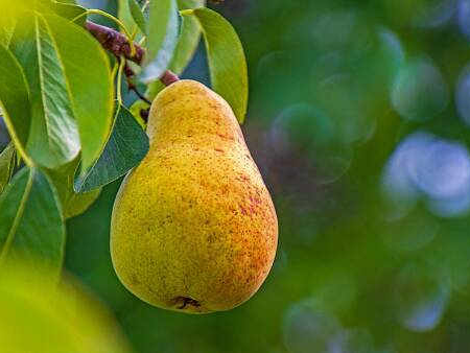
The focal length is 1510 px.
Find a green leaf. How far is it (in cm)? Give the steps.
Pixel: (85, 84)
Edges: (67, 21), (99, 155)
Span in the image = sqrt((99 - 67)**2 + (155 - 21)**2) = 138 px
True span ~ 5.2 cm
Distance from the camera = focal length * true span / span in the image = 1510 * 5.2 / 138 = 56.9 cm
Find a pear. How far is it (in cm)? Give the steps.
Pixel: (192, 210)
Edges: (192, 80), (194, 312)
Span in the image = sqrt((194 - 192)**2 + (312 - 80)**2) = 232 px
True span ~ 10.6 cm
Distance from the camera = focal length * true span / span in the image = 1510 * 10.6 / 232 = 69.0 cm
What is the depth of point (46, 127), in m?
0.581
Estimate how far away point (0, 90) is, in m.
0.578
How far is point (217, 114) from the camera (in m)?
0.771
